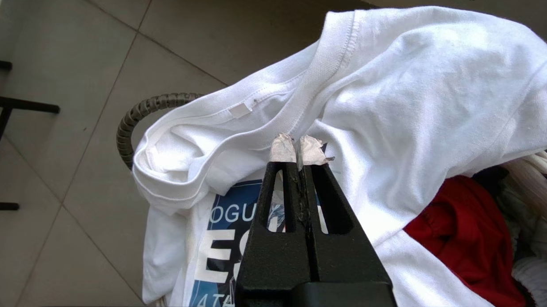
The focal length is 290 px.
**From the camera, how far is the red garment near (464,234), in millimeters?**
188 mm

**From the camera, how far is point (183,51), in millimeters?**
755 mm

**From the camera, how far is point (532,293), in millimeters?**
178 mm

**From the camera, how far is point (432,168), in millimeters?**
158 mm

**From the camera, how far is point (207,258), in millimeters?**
243 mm

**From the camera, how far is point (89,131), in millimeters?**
936 mm

